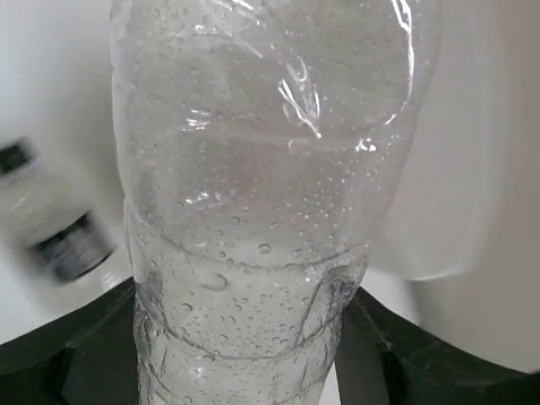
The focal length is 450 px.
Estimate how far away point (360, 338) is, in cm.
10.3
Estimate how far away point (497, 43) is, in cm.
58.0
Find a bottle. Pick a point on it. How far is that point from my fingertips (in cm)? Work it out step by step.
Where the fingertips would meet: at (241, 282), depth ≈ 14.9 cm
Bottle: at (43, 216), depth ≈ 33.5 cm
Forward = object depth - fingertip depth = 33.5 - 14.9 = 18.6 cm
Right of the fingertips ≈ -15.7 cm
Down from the fingertips ≈ -2.9 cm
Total distance = √(forward² + right² + down²) = √(18.6² + (-15.7)² + (-2.9)²) = 24.5 cm
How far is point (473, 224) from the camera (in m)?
0.782
